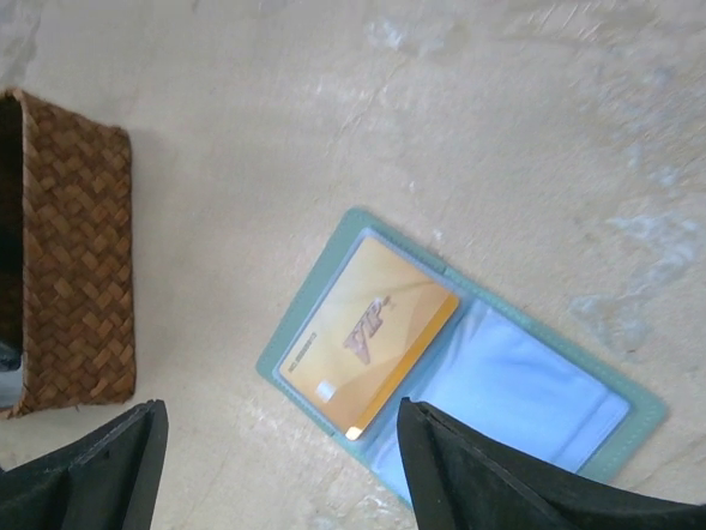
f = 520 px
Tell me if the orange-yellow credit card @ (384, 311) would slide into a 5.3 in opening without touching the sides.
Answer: yes
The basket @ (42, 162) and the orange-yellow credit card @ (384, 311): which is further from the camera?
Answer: the basket
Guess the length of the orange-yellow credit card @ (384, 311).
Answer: about 9 cm
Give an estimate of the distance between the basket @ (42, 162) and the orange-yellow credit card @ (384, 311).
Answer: about 21 cm
